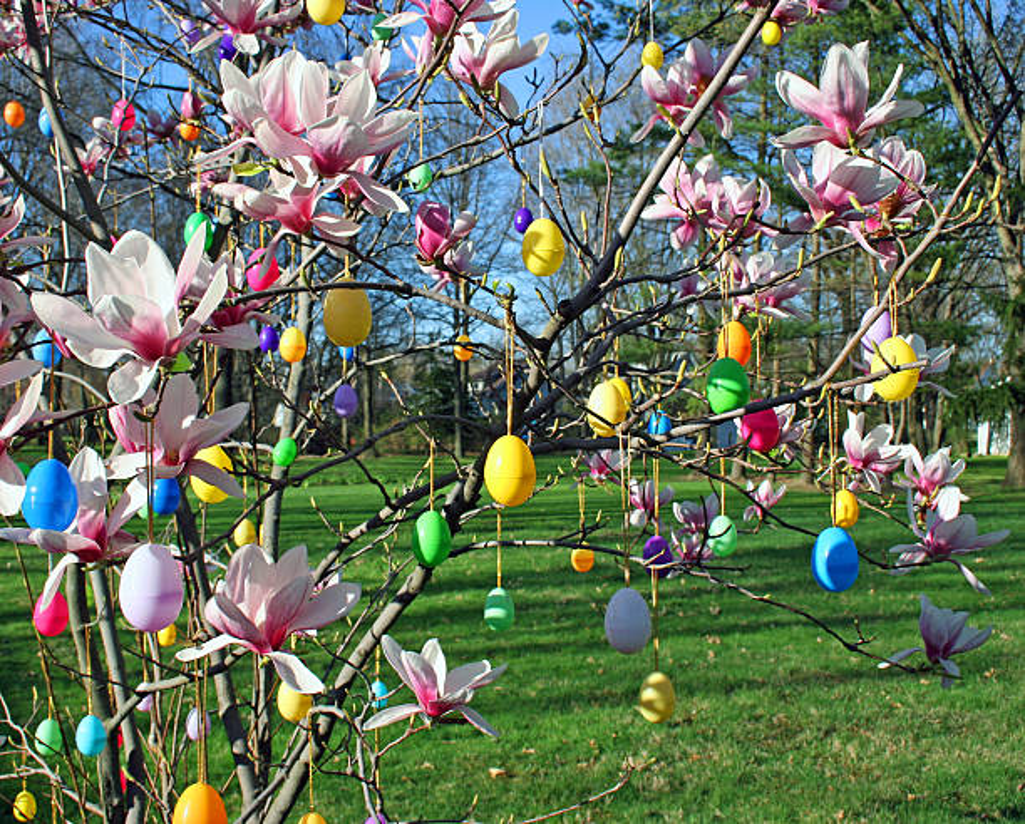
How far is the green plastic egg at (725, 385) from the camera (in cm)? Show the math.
Edges: (725, 357), (725, 412)
Physical size ≈ 8.0 cm
Size in pixels = 412 − 357 = 55 px
Focal length ≈ 880 px
Depth = focal length × physical size / size in pixels = 880 × 8.0 / 55 = 128.0 cm
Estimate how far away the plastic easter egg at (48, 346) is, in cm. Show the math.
Edges: (46, 329), (46, 367)
Physical size ≈ 7.5 cm
Size in pixels = 367 − 329 = 38 px
Depth = focal length × physical size / size in pixels = 880 × 7.5 / 38 = 173.7 cm
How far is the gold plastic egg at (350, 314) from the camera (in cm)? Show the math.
Edges: (347, 287), (347, 347)
Physical size ≈ 8.2 cm
Size in pixels = 347 − 287 = 60 px
Depth = focal length × physical size / size in pixels = 880 × 8.2 / 60 = 120.3 cm
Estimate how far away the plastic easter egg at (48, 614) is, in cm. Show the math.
Edges: (57, 591), (57, 636)
Physical size ≈ 6.8 cm
Size in pixels = 636 − 591 = 45 px
Depth = focal length × physical size / size in pixels = 880 × 6.8 / 45 = 133.0 cm
